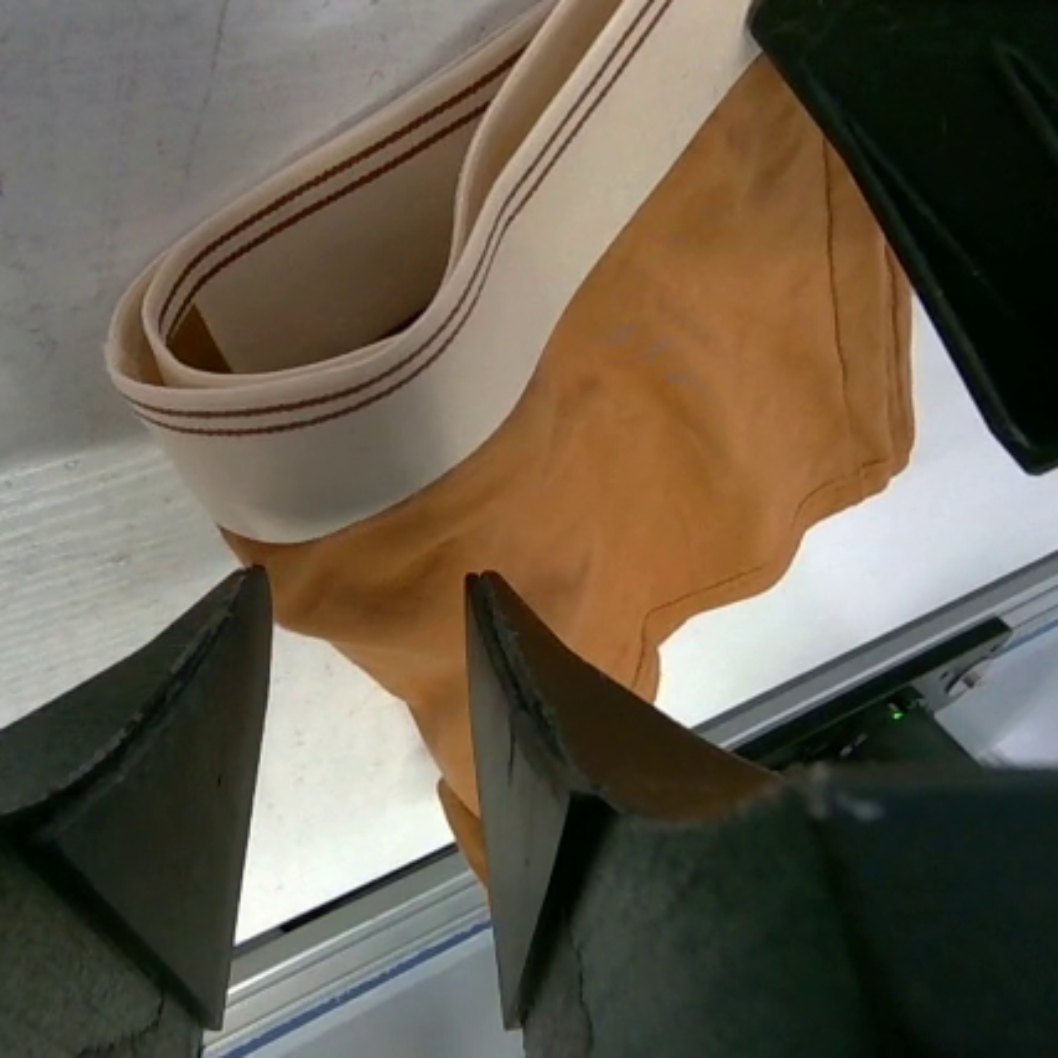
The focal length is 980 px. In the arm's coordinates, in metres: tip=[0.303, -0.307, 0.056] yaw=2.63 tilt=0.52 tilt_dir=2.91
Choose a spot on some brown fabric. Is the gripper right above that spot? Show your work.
Brown fabric: pixel (714, 402)
Where the gripper would land: (269, 433)
Gap right in the image ≈ 0.102 m
Gap up in the image ≈ -0.024 m, after correcting for the viewing angle (in raw pixels, the point is above the landing spot)
Image right, in the arm's axes = (cos(yaw), sin(yaw)) = (cos(2.63), sin(2.63)) = (-0.872, 0.490)
Image up, in the arm's axes = (-sin(yaw), cos(yaw)) = (-0.490, -0.872)
Move = gap right * image right + gap up * image up = 0.102 * (-0.872, 0.490) + (-0.024) * (-0.490, -0.872) = (-0.077, 0.071) m
Goal = tip + move = (0.303, -0.307) + (-0.077, 0.071) = (0.226, -0.236) m
Length of the move = sqrt((-0.077)^2 + 0.071^2) = 0.105 m
Lined up (within 0.02 m)? 0.105 >= 0.02, so no
